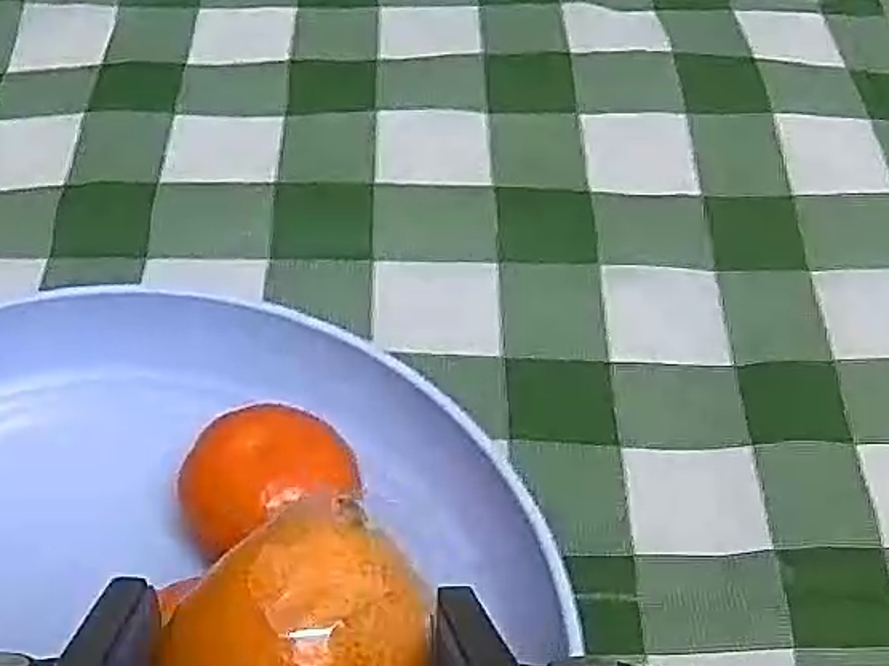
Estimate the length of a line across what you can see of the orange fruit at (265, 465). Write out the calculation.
True span ≈ 3.6 cm
Opposite edges: (181, 503), (336, 434)
Apparent span = √((336 - 181)² + (503 - 434)²) = 170 px
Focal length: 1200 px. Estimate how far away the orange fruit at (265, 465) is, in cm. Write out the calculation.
Distance from the camera = focal length × true span / apparent span = 1200 × 3.6 / 170 = 25.4 cm
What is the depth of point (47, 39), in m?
0.396
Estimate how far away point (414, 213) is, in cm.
33.0
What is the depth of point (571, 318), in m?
0.308
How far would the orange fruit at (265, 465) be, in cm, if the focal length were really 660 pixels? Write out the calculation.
Distance from the camera = focal length × true span / apparent span = 660 × 3.6 / 170 = 14.0 cm
